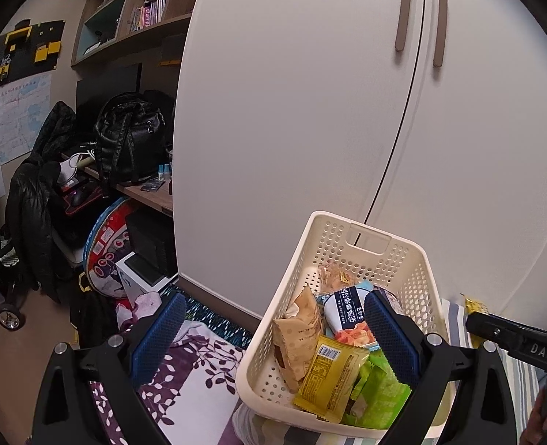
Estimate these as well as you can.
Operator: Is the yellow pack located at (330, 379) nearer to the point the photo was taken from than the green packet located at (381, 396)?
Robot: Nope
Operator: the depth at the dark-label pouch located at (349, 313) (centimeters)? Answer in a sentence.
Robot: The estimated depth of the dark-label pouch located at (349, 313) from the camera is 22.0 cm.
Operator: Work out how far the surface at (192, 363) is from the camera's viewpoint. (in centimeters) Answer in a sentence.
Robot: The camera is separated from the surface at (192, 363) by 51.3 cm.
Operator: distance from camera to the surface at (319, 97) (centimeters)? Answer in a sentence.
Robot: The surface at (319, 97) has a depth from the camera of 31.1 cm.
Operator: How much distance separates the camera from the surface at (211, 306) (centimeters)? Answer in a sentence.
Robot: From where the picture was taken, the surface at (211, 306) is about 67.6 cm away.
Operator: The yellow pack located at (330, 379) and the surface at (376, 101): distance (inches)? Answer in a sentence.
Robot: In the real scene, the yellow pack located at (330, 379) and the surface at (376, 101) are separated by 14.0 in, point to point.
